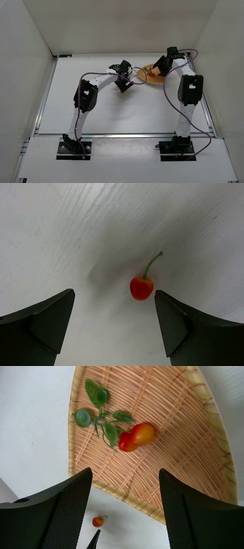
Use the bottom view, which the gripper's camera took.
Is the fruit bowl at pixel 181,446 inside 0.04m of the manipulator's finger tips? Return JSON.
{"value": false}
